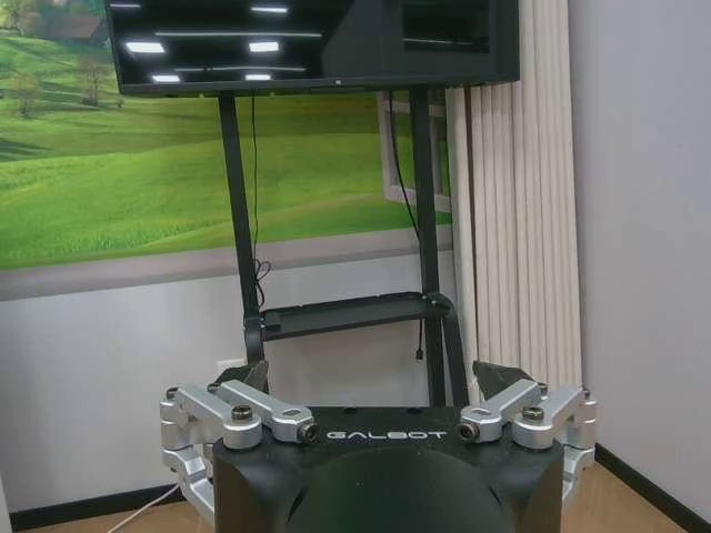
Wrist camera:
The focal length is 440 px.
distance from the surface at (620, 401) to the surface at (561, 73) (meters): 0.97
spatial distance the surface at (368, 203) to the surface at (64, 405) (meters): 1.08
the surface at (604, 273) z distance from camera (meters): 1.27
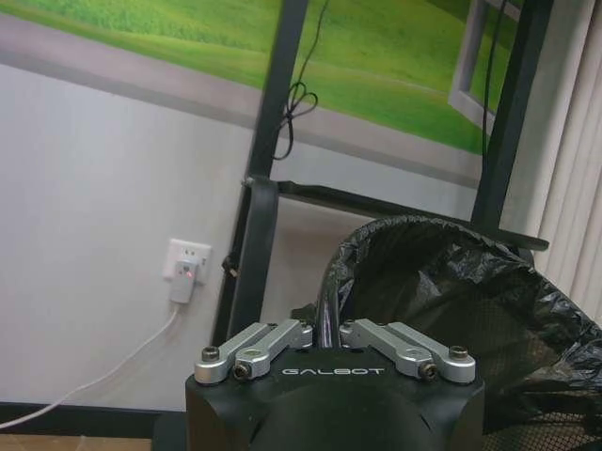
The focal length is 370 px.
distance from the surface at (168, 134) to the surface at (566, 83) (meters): 0.87
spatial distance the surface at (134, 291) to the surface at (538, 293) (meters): 0.72
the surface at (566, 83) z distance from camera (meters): 0.81
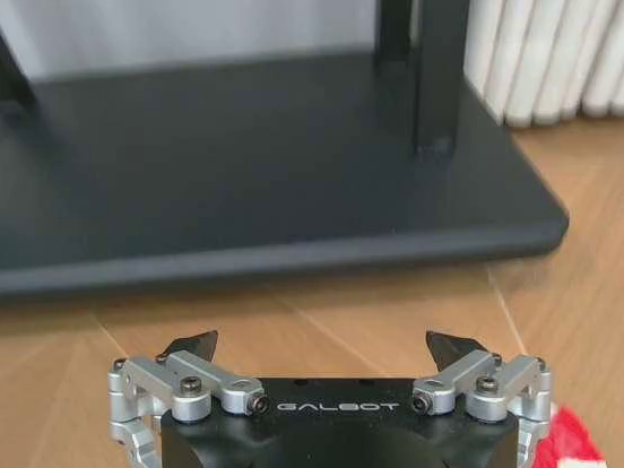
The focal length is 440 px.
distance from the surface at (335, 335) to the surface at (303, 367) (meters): 0.04
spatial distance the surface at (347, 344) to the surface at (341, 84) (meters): 0.34
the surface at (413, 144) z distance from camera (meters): 0.45
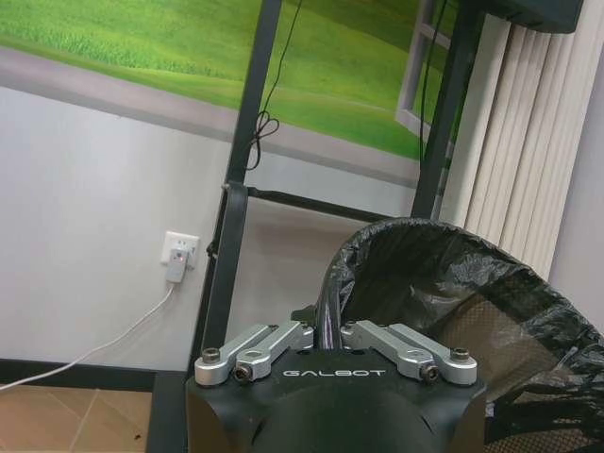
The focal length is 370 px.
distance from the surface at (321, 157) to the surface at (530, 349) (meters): 0.84
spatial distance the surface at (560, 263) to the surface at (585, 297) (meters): 0.12
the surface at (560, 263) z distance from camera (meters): 1.14
